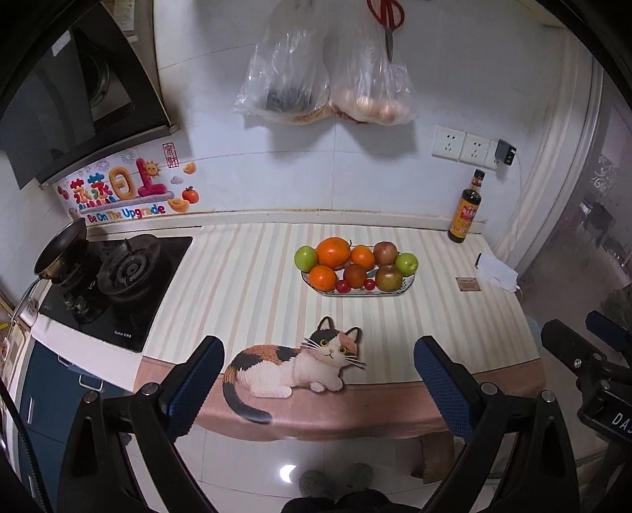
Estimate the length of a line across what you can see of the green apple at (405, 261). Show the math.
Real span ≈ 5.5 cm
Edge pixels: (399, 254), (415, 272)
Span in pixels = √((415 − 399)² + (272 − 254)²) = 24 px
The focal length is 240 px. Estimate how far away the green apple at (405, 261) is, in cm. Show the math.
Depth = focal length × real span / span in pixels = 240 × 5.5 / 24 = 55.0 cm
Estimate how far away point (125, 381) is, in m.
0.368
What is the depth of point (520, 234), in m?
0.547
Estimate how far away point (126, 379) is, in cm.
37.2
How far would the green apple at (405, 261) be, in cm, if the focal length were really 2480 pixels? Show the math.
Depth = focal length × real span / span in pixels = 2480 × 5.5 / 24 = 568.3 cm
